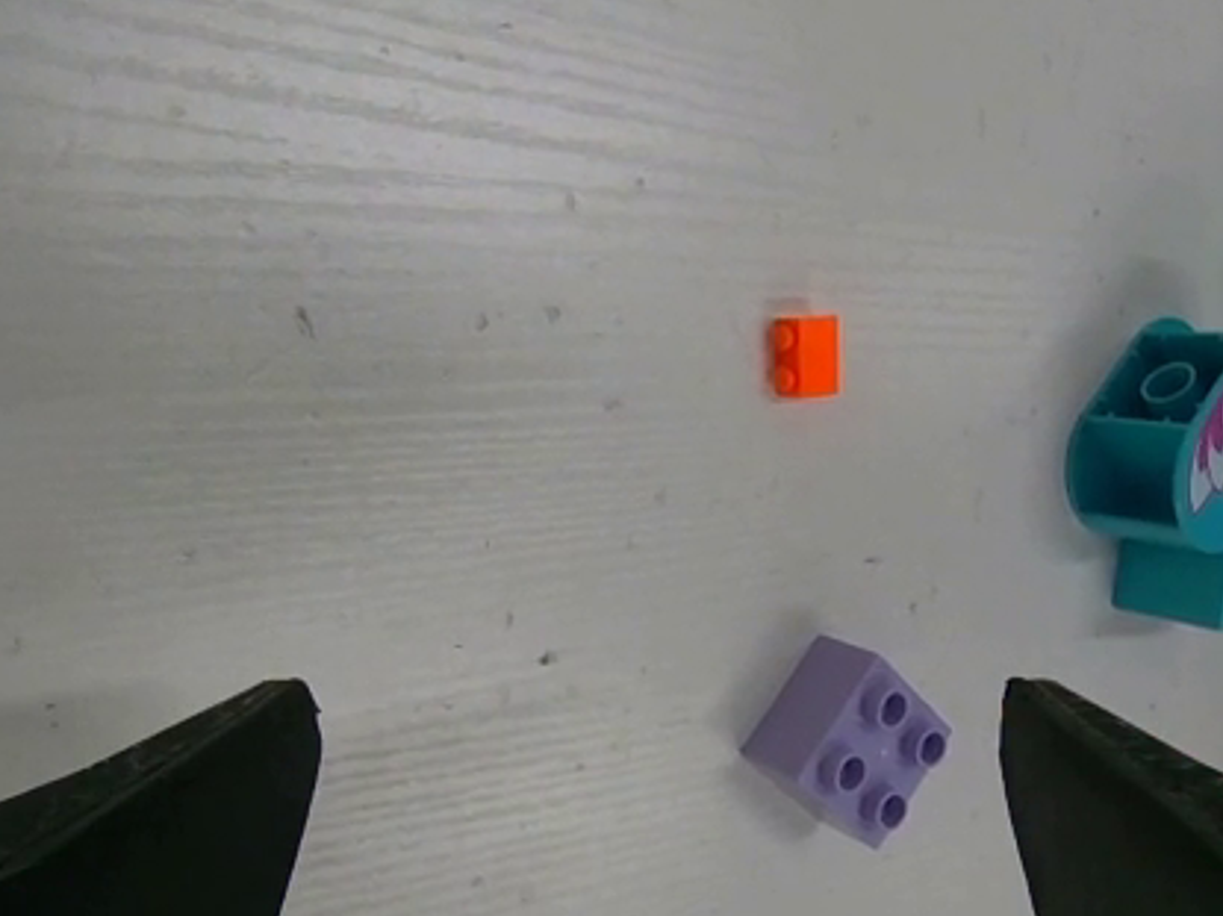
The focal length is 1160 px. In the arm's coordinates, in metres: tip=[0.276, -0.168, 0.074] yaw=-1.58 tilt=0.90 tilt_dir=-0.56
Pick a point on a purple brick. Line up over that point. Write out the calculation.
Purple brick: pixel (847, 737)
Where the gripper would land: (458, 624)
Offset right in the picture ≈ 0.076 m
Offset up in the picture ≈ -0.030 m
Picture right, in the arm's axes = (cos(yaw), sin(yaw)) = (cos(-1.58), sin(-1.58)) = (-0.009, -1.000)
Picture up, in the arm's axes = (-sin(yaw), cos(yaw)) = (1.000, -0.009)
Move = offset right × picture right + offset up × picture up = 0.076 × (-0.009, -1.000) + (-0.030) × (1.000, -0.009) = (-0.031, -0.076) m
Goal = tip + move = (0.276, -0.168) + (-0.031, -0.076) = (0.245, -0.244) m
Distance to move = √((-0.031)² + (-0.076)²) = 0.082 m
Lined up before moving (within 0.02 m)? 0.082 ≥ 0.02, so no
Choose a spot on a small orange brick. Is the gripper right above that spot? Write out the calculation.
Small orange brick: pixel (808, 343)
Where the gripper would land: (458, 624)
Offset right in the picture ≈ 0.073 m
Offset up in the picture ≈ 0.050 m
Picture right, in the arm's axes = (cos(yaw), sin(yaw)) = (cos(-1.58), sin(-1.58)) = (-0.009, -1.000)
Picture up, in the arm's axes = (-sin(yaw), cos(yaw)) = (1.000, -0.009)
Move = offset right × picture right + offset up × picture up = 0.073 × (-0.009, -1.000) + 0.050 × (1.000, -0.009) = (0.049, -0.073) m
Goal = tip + move = (0.276, -0.168) + (0.049, -0.073) = (0.325, -0.241) m
Distance to move = √(0.049² + (-0.073)²) = 0.088 m
Lined up (within 0.02 m)? 0.088 ≥ 0.02, so no
